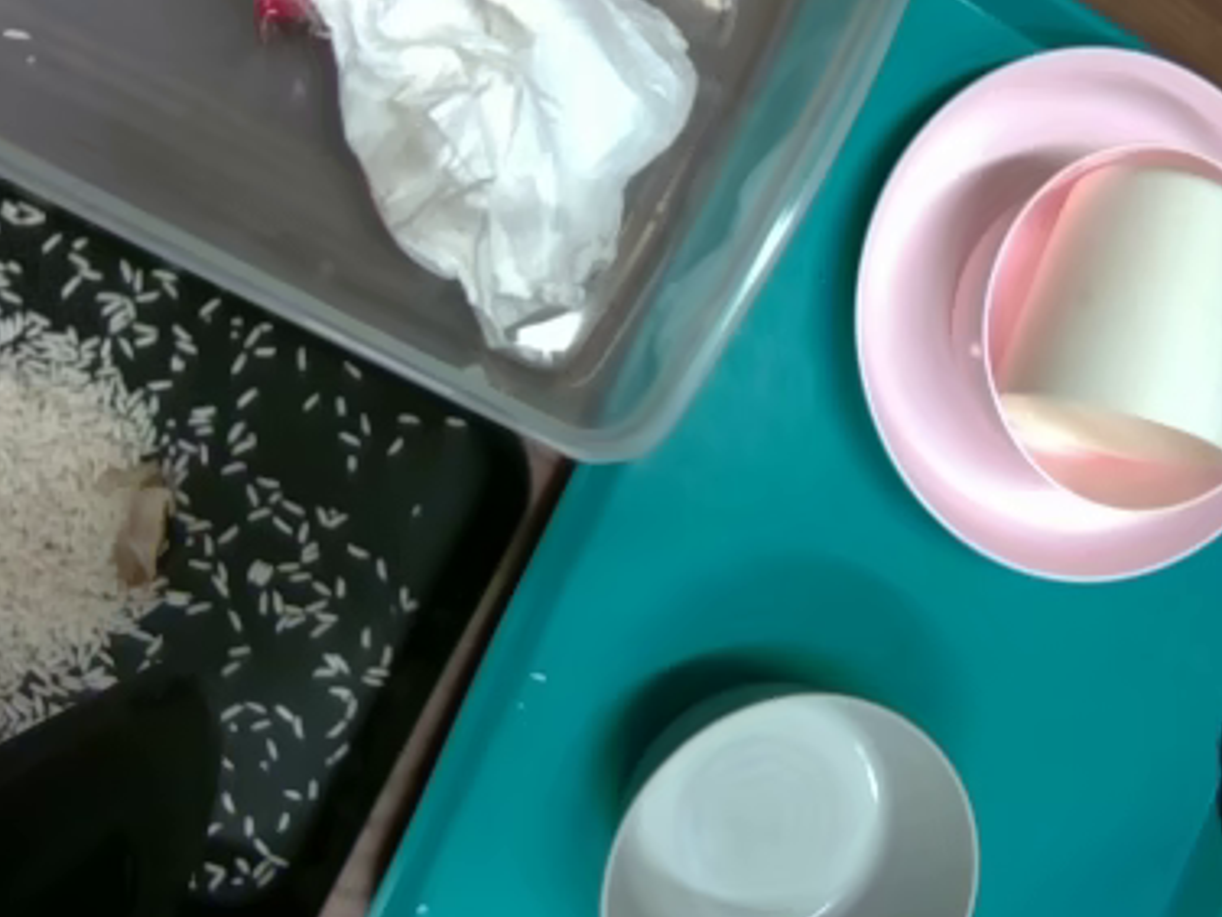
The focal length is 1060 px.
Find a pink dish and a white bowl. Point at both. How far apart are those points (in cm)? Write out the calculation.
Pink dish: at (1080, 102), depth ~ 37.8 cm
White bowl: at (797, 824), depth ~ 36.8 cm
Offset across the image ~ 27.4 cm
Depth offset = 37.8 - 36.8 = 1.0 cm
Total distance = sqrt(offset across the image**2 + depth offset**2) = sqrt(27.4**2 + 1.0**2) = 27.4 cm
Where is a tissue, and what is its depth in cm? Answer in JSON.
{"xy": [515, 69], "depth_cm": 29.6}
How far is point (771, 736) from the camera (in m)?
0.36
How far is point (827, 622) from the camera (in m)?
0.37
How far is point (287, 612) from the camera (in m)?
0.32
